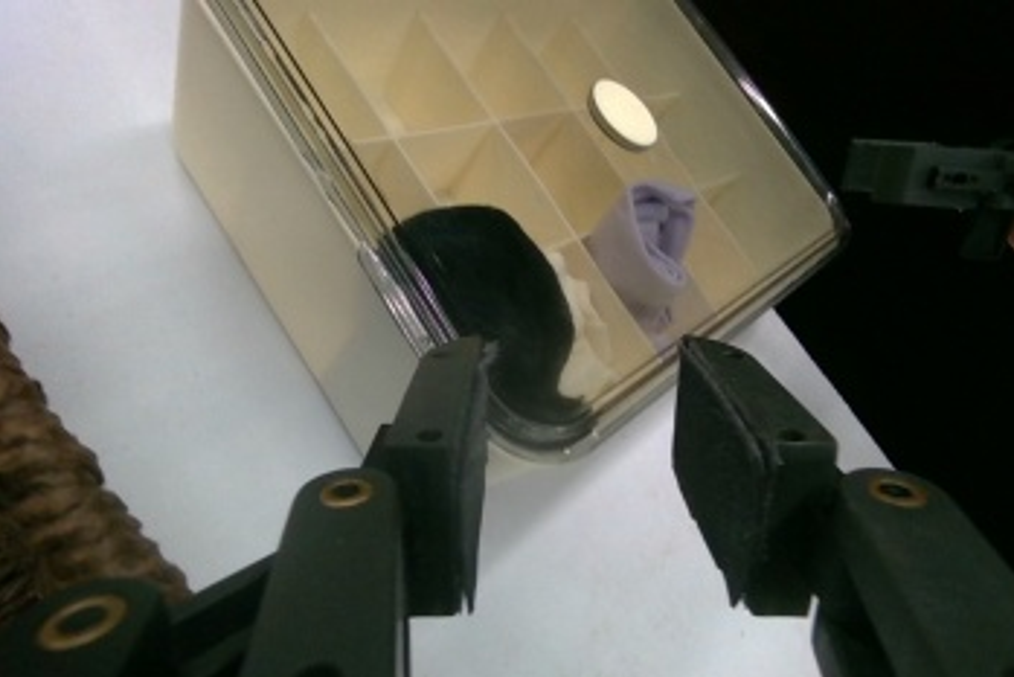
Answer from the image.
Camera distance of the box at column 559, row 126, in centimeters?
31.6 cm
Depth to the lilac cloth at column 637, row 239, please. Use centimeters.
24.5 cm
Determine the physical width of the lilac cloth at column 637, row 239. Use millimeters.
39 mm
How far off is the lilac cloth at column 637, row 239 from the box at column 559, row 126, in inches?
4.0 in
